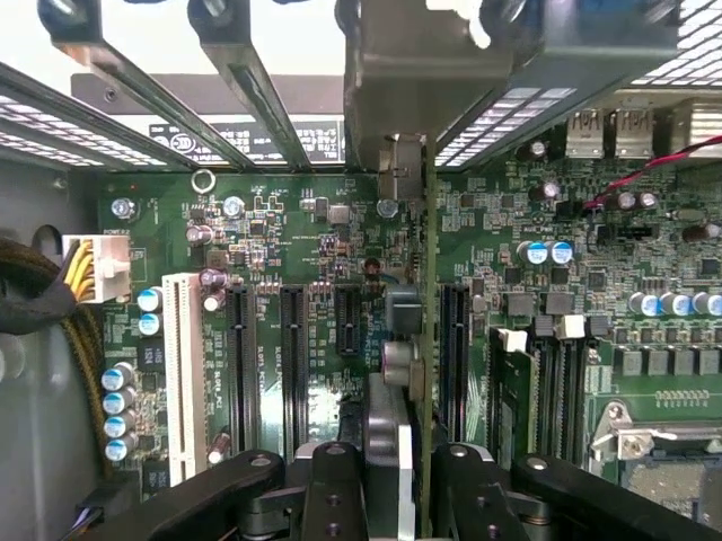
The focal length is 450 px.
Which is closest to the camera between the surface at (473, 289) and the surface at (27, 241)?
The surface at (27, 241) is in front.
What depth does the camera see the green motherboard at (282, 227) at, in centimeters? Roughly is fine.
The green motherboard at (282, 227) sits about 17 cm away.
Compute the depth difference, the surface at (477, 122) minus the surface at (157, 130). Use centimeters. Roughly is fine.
-7 cm.
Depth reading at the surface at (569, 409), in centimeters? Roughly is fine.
Looks like 17 cm.
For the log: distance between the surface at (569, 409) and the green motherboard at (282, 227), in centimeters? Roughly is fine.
~13 cm
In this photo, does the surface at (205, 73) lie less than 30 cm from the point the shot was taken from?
yes
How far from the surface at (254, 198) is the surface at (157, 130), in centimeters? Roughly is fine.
They're about 5 cm apart.
